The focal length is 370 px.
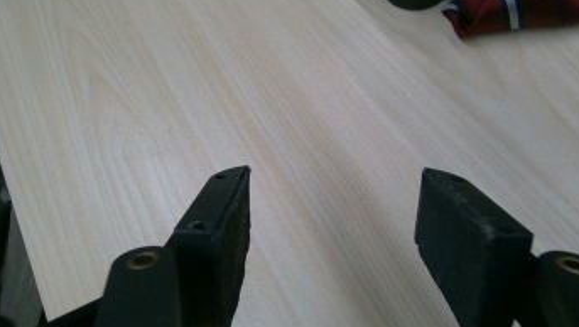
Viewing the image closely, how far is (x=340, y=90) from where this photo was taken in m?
0.184

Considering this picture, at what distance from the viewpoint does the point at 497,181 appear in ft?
0.514

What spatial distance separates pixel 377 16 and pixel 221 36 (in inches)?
3.37

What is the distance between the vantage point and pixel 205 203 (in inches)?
3.29

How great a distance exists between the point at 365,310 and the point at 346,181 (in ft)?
0.185

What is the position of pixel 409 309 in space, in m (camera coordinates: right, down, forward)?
(0.049, 0.060, 0.148)

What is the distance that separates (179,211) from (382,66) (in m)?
0.124

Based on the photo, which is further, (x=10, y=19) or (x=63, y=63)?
(x=10, y=19)

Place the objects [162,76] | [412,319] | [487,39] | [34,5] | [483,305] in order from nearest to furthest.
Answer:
1. [483,305]
2. [412,319]
3. [487,39]
4. [162,76]
5. [34,5]

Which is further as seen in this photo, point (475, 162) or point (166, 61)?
point (166, 61)

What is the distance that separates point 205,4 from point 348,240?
158 mm

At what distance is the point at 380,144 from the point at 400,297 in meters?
0.068

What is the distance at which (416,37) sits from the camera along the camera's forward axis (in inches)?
7.27

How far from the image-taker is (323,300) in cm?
15.5

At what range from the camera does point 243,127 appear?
0.187 meters

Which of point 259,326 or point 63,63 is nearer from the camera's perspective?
point 259,326

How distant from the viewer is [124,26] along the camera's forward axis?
0.734ft

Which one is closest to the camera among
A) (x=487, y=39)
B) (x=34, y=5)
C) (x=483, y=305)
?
(x=483, y=305)

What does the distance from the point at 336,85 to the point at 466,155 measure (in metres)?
0.070

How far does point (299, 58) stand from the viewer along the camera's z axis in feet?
0.635

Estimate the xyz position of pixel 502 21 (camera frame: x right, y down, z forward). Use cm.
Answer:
(9.7, -6.5, 16.5)

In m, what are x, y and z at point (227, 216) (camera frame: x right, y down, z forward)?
(-0.013, 0.012, 0.080)

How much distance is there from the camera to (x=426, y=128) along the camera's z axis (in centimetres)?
16.9
